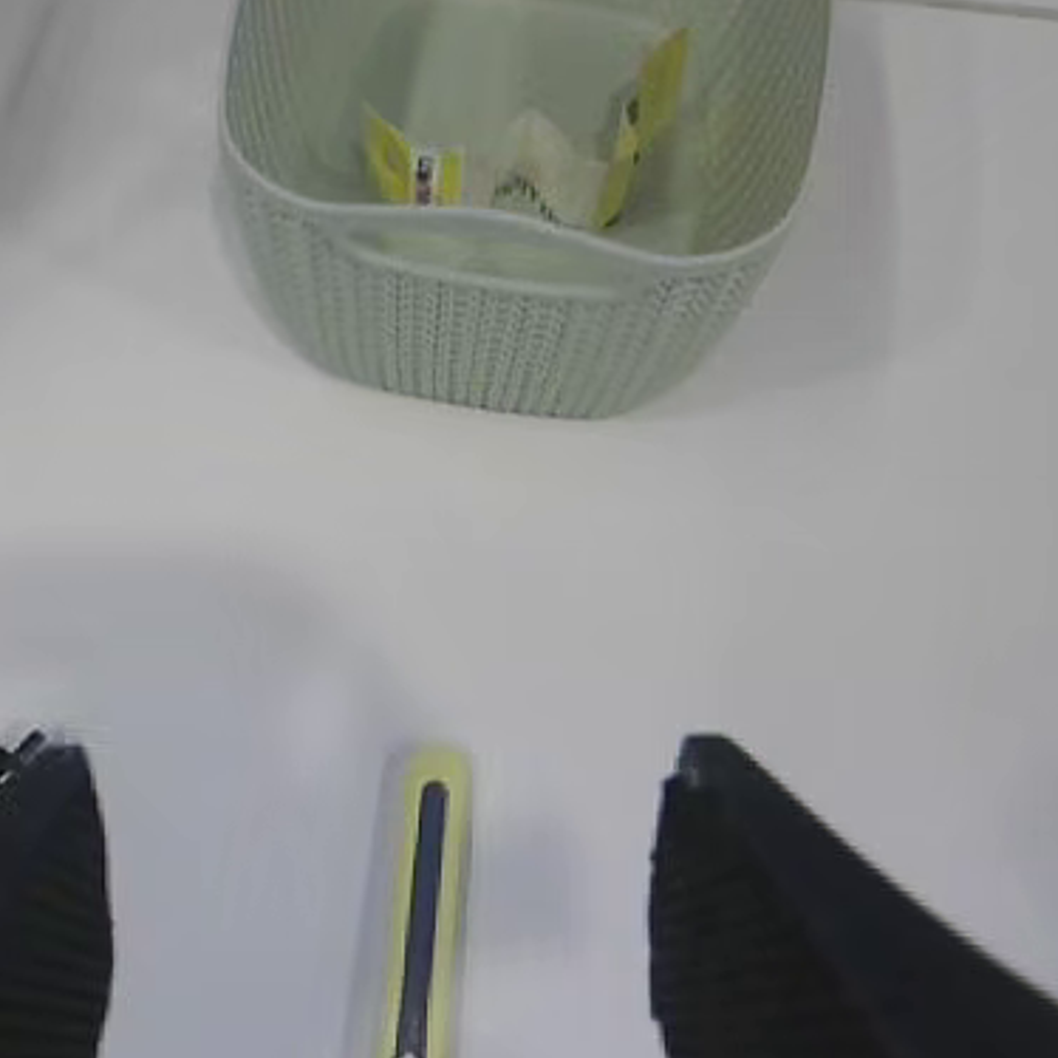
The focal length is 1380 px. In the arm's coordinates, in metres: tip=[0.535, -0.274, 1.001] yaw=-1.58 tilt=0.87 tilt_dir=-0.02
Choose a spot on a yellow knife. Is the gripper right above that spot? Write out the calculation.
Yellow knife: at (417, 971)
Where the gripper would land: (339, 1016)
Offset right in the picture: about 0.018 m
Offset up in the picture: about 0.008 m
Picture right, in the arm's axes = (cos(yaw), sin(yaw)) = (cos(-1.58), sin(-1.58)) = (-0.009, -1.000)
Picture up, in the arm's axes = (-sin(yaw), cos(yaw)) = (1.000, -0.009)
Move = offset right * picture right + offset up * picture up = 0.018 * (-0.009, -1.000) + 0.008 * (1.000, -0.009) = (0.008, -0.018) m
Target = tip + move = (0.535, -0.274) + (0.008, -0.018) = (0.543, -0.292) m
Length of the move = sqrt(0.008^2 + (-0.018)^2) = 0.01970 m
Lined up (within 0.02 m)? 0.01970 < 0.02, so yes
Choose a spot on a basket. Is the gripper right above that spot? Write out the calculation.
Basket: at (524, 289)
Where the gripper would land: (339, 1016)
Offset right in the picture: about 0.045 m
Offset up in the picture: about 0.159 m
Picture right, in the arm's axes = (cos(yaw), sin(yaw)) = (cos(-1.58), sin(-1.58)) = (-0.009, -1.000)
Picture up, in the arm's axes = (-sin(yaw), cos(yaw)) = (1.000, -0.009)
Move = offset right * picture right + offset up * picture up = 0.045 * (-0.009, -1.000) + 0.159 * (1.000, -0.009) = (0.159, -0.046) m
Target = tip + move = (0.535, -0.274) + (0.159, -0.046) = (0.694, -0.320) m
Length of the move = sqrt(0.159^2 + (-0.046)^2) = 0.166 m
Lined up (within 0.02 m)? 0.166 >= 0.02, so no
